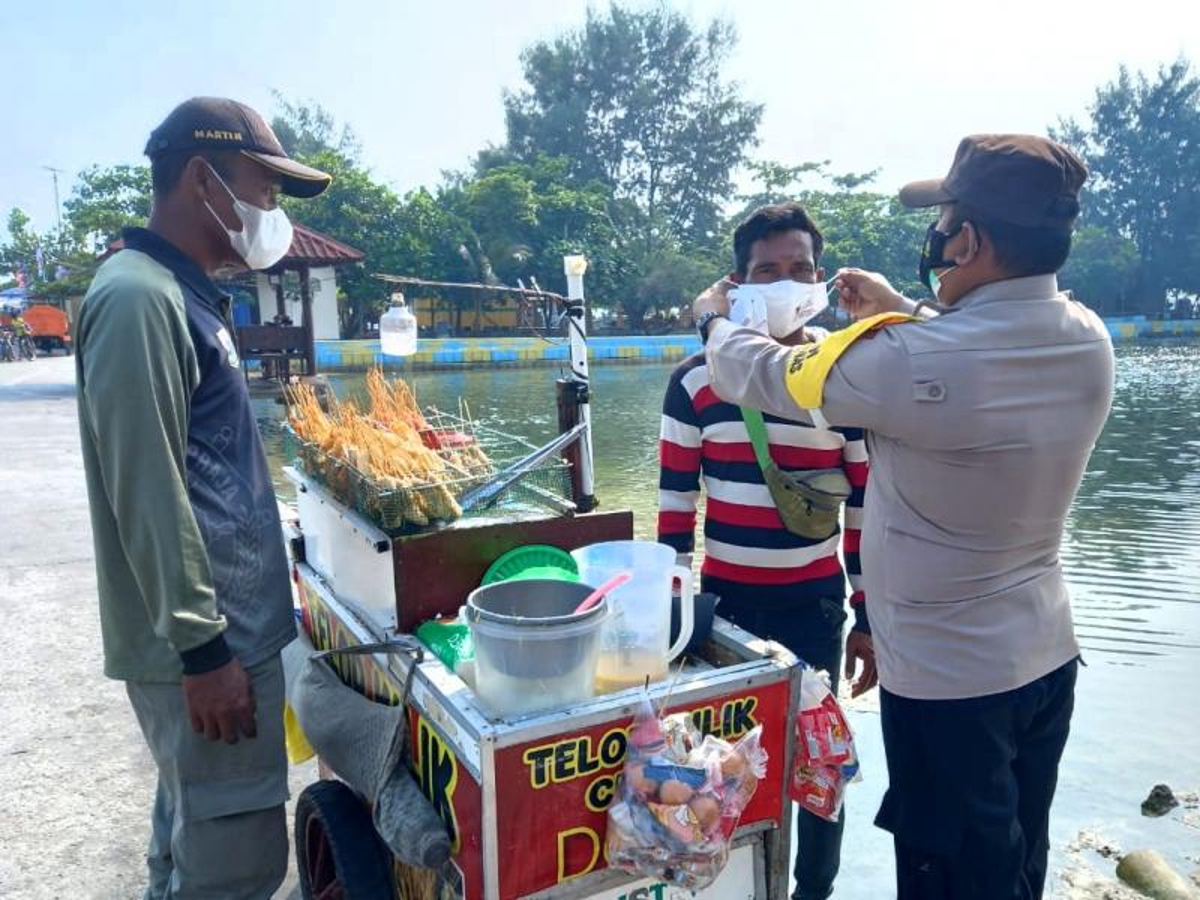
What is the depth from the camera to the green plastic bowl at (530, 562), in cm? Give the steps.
Edges: (484, 573), (578, 568)
Physical span parallel to the image plane ≈ 22.5 cm
Span in pixels = √((578 − 484)² + (573 − 568)²) = 94 px
Focal length ≈ 860 px
Depth = focal length × physical span / span in pixels = 860 × 22.5 / 94 = 205.9 cm
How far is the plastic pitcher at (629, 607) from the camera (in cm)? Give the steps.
Edges: (631, 539), (631, 687)
Physical span parallel to the image plane ≈ 30.0 cm
Span in pixels = 687 − 539 = 148 px
Depth = focal length × physical span / span in pixels = 860 × 30.0 / 148 = 174.3 cm
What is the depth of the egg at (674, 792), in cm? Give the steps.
Edges: (659, 792), (694, 792)
Physical span parallel to the image plane ≈ 6.1 cm
Span in pixels = 694 − 659 = 35 px
Depth = focal length × physical span / span in pixels = 860 × 6.1 / 35 = 149.9 cm
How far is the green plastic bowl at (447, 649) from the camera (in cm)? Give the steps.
Edges: (414, 634), (470, 634)
Physical span parallel to the image plane ≈ 12.4 cm
Span in pixels = 470 − 414 = 56 px
Depth = focal length × physical span / span in pixels = 860 × 12.4 / 56 = 190.4 cm
